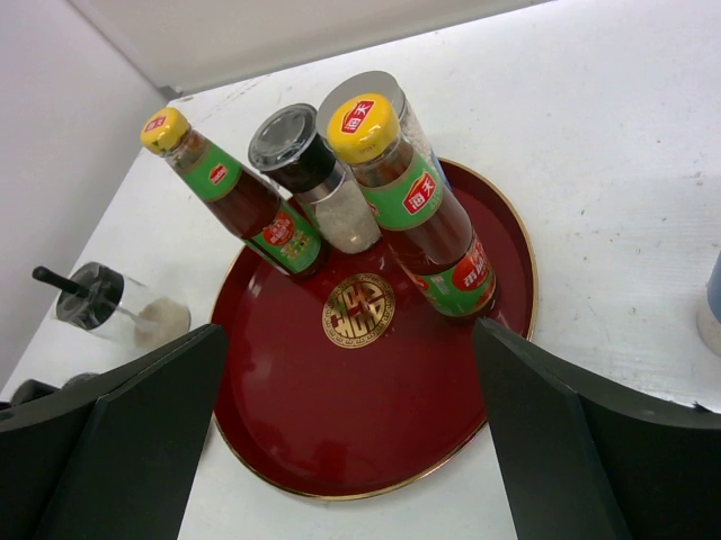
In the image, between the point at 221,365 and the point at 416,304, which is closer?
the point at 221,365

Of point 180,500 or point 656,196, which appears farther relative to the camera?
point 656,196

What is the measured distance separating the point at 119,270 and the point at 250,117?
0.28 metres

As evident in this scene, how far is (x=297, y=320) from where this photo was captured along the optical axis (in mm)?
412

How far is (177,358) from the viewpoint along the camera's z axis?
4.38 inches

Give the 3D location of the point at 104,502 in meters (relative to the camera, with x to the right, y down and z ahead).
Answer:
(-0.048, 0.042, 0.081)

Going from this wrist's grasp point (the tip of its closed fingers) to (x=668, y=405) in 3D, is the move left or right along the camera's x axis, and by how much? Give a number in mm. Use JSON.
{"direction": "right", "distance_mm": 58}

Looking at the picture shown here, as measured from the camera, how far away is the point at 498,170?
0.39 m

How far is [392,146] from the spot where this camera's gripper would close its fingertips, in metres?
0.10

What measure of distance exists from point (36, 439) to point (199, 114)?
2.405 ft

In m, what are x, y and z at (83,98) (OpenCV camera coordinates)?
(-0.467, -0.294, 0.734)

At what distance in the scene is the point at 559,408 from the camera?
3.24 inches

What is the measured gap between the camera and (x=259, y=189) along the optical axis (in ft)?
1.15

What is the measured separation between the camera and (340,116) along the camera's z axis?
0.666 ft

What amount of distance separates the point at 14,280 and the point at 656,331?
31.80 inches

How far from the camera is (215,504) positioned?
36.3 cm

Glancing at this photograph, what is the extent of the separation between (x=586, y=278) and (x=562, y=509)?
0.26 meters

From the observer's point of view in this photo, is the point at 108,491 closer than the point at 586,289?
Yes

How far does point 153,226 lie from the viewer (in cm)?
61.3

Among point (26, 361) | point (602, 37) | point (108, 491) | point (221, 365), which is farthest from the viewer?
point (26, 361)

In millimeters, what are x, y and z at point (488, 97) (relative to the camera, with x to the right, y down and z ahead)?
(125, -175, 437)

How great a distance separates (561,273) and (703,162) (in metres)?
0.13

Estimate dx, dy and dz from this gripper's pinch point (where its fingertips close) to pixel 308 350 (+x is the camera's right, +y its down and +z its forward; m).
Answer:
(-0.043, 0.048, 0.241)

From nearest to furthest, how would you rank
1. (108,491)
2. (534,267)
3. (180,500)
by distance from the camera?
(108,491) < (180,500) < (534,267)

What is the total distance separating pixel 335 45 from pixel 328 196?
0.39 metres

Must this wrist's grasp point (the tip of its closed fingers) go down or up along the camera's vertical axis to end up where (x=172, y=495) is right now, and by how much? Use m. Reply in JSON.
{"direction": "down", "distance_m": 0.035}

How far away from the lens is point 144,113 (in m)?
0.83
